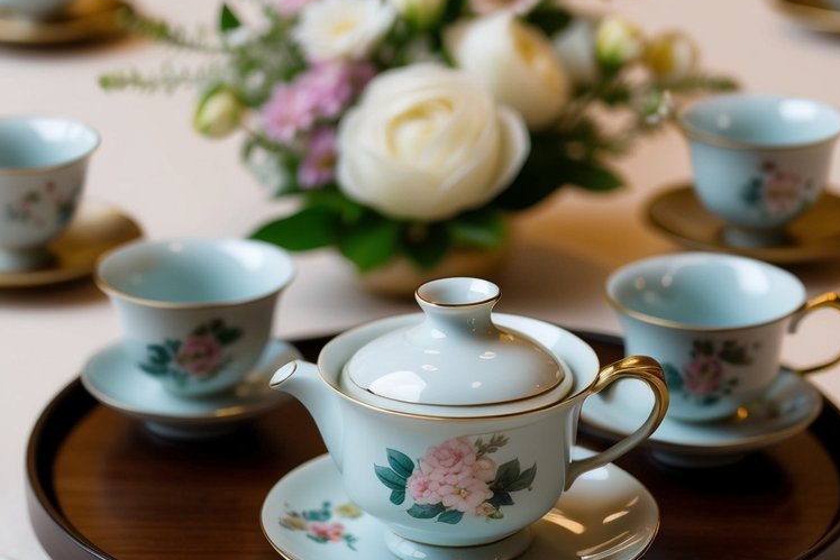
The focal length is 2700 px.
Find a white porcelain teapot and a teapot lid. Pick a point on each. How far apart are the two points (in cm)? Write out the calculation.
White porcelain teapot: at (460, 421), depth ≈ 107.8 cm
Teapot lid: at (455, 352), depth ≈ 110.0 cm
Gap in the image plane ≈ 2.7 cm
Depth gap = 110.0 - 107.8 = 2.2 cm
Distance = √(gap in the image plane² + depth gap²) = √(2.7² + 2.2²) = 3.5 cm
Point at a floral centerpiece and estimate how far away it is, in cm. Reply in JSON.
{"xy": [430, 24], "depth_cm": 142.9}
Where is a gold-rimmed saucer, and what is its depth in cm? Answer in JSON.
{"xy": [802, 235], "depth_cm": 153.6}
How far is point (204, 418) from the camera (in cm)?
124.6
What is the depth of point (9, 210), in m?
1.455
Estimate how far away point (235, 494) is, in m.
1.214
